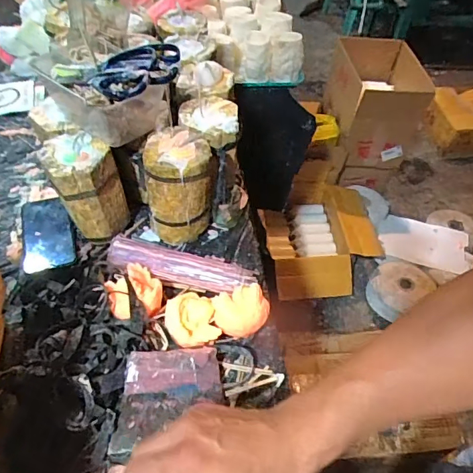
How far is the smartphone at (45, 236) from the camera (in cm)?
69.2
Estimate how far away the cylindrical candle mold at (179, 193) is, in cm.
66.7
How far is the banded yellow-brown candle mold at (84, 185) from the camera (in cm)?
64.8
